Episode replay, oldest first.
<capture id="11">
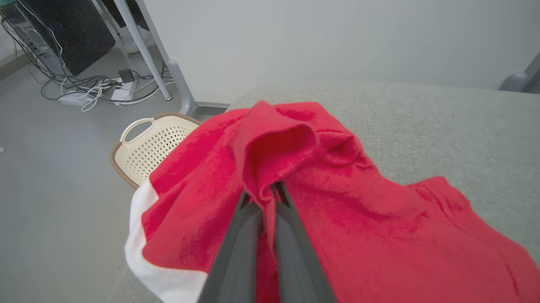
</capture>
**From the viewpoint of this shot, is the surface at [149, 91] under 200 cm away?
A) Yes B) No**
A) Yes

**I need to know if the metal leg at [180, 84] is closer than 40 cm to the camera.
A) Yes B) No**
B) No

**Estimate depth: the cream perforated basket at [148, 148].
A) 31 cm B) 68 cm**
B) 68 cm

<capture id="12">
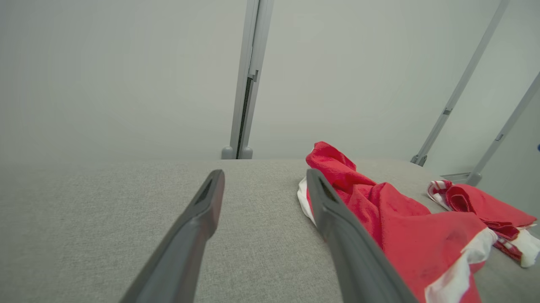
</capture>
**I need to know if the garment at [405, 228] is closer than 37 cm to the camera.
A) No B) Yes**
B) Yes

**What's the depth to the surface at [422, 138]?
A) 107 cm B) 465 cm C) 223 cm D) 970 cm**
A) 107 cm

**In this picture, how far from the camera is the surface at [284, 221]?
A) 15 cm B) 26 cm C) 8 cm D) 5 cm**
B) 26 cm

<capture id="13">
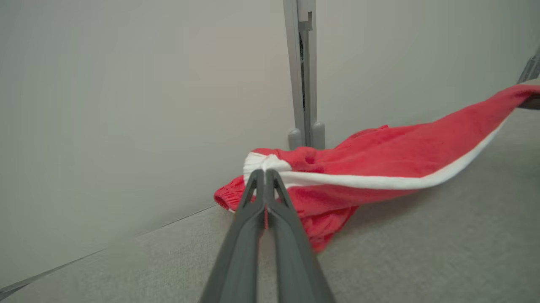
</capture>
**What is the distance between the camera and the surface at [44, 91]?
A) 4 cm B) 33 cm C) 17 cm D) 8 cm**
B) 33 cm

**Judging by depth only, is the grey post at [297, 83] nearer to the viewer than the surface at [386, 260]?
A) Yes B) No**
B) No

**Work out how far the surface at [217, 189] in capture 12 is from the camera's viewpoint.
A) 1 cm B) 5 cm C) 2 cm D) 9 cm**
D) 9 cm

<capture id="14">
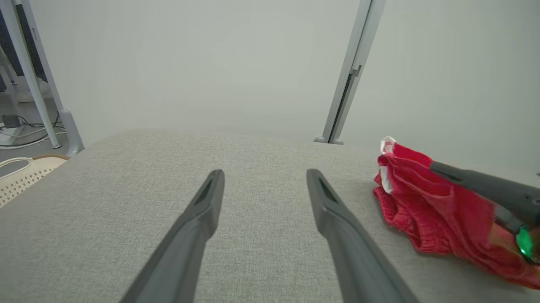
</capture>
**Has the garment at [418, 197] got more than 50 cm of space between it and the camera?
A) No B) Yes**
A) No

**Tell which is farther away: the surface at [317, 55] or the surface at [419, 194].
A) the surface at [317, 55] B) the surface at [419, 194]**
A) the surface at [317, 55]

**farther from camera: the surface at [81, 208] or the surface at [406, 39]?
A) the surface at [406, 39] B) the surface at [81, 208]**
A) the surface at [406, 39]

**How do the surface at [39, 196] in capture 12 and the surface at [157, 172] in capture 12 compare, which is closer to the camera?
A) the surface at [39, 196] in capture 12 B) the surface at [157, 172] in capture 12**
A) the surface at [39, 196] in capture 12

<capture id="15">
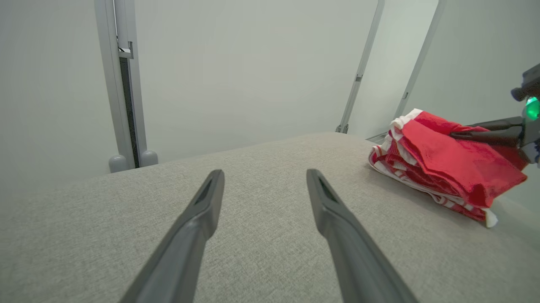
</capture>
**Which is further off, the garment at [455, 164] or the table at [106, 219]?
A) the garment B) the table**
A) the garment

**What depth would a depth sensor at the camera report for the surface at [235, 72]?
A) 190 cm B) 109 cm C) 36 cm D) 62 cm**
D) 62 cm

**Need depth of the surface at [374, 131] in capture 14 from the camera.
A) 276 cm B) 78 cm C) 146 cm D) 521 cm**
B) 78 cm

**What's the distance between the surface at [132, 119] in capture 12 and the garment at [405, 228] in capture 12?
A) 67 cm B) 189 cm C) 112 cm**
A) 67 cm

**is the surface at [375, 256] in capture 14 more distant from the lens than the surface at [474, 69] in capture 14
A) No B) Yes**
A) No

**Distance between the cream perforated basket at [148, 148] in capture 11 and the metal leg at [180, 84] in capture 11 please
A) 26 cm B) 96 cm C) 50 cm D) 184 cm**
A) 26 cm

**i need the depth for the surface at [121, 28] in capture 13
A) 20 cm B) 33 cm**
B) 33 cm

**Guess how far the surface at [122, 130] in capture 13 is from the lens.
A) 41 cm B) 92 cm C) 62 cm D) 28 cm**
A) 41 cm

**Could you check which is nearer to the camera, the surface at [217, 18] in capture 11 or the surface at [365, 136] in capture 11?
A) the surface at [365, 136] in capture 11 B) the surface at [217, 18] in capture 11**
A) the surface at [365, 136] in capture 11

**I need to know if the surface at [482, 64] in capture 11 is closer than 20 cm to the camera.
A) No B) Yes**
A) No

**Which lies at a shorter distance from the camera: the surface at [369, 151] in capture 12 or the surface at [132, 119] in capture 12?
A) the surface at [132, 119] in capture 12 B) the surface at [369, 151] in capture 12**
A) the surface at [132, 119] in capture 12

